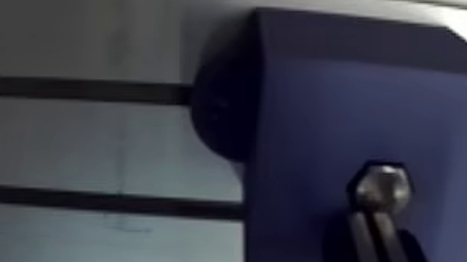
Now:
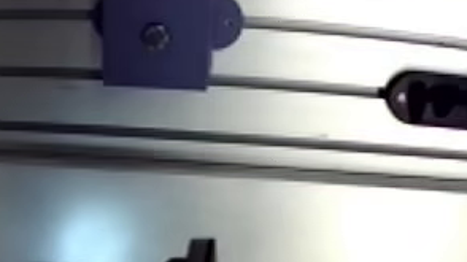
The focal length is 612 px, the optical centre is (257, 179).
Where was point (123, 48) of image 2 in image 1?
[299, 210]
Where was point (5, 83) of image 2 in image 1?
[7, 216]
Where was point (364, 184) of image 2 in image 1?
out of view
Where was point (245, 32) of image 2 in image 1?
out of view
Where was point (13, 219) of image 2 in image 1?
out of view
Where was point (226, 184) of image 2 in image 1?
out of view
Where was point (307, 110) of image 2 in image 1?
out of view
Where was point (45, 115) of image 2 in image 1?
out of view
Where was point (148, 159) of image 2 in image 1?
out of view
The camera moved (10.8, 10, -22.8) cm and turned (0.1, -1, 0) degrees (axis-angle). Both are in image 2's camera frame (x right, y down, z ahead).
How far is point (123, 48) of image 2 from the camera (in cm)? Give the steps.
Same point in image 1: (299, 210)
Lens distortion: too large to triangulate
Estimated depth ~ 40.8 cm
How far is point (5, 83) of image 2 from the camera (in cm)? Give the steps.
Same point in image 1: (7, 216)
Lens distortion: too large to triangulate
Estimated depth ~ 48.9 cm
